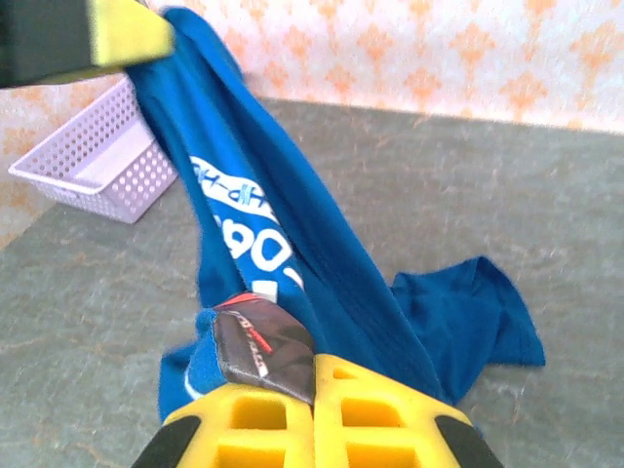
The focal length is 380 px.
Which has the larger depth value, the dark label @ (x=261, y=346) or the point at (x=175, y=239)?
a. the dark label @ (x=261, y=346)
b. the point at (x=175, y=239)
b
Depth reading at the point at (x=25, y=162)?
a. 179.5 cm
b. 63.8 cm
c. 107.0 cm
d. 38.0 cm
b
Give me the depth of the point at (x=519, y=36).
a. 46.9 cm
b. 30.1 cm
a
